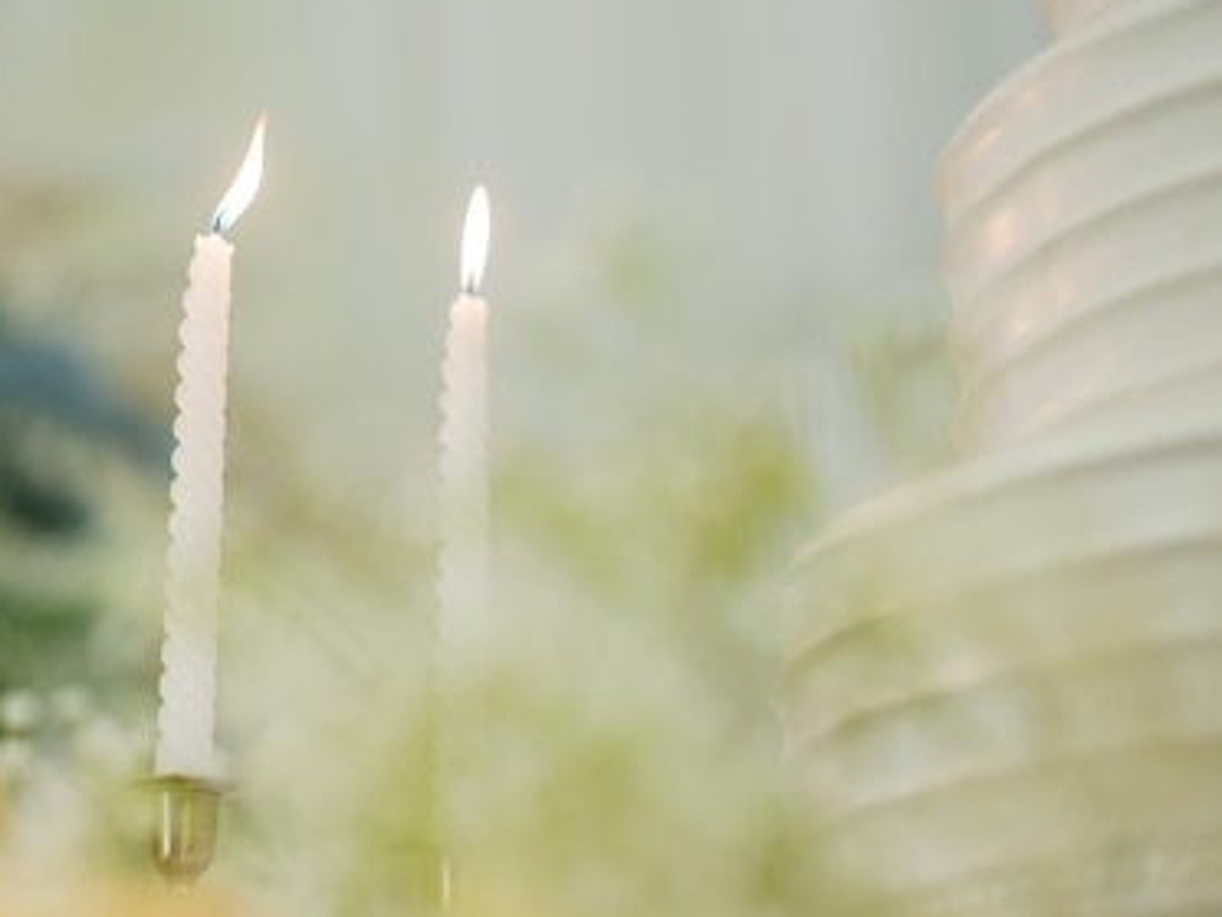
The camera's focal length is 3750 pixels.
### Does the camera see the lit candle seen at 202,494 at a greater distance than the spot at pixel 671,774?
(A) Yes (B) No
(A) Yes

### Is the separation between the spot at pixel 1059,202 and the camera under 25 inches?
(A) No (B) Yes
(A) No

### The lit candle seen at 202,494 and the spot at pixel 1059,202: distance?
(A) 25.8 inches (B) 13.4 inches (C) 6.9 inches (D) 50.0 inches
(B) 13.4 inches

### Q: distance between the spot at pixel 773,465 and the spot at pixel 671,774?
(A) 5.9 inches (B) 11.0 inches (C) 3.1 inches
(A) 5.9 inches

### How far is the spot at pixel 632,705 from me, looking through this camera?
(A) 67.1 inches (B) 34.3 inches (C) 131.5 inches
(B) 34.3 inches

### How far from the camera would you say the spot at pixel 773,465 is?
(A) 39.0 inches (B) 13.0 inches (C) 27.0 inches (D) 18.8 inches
(A) 39.0 inches

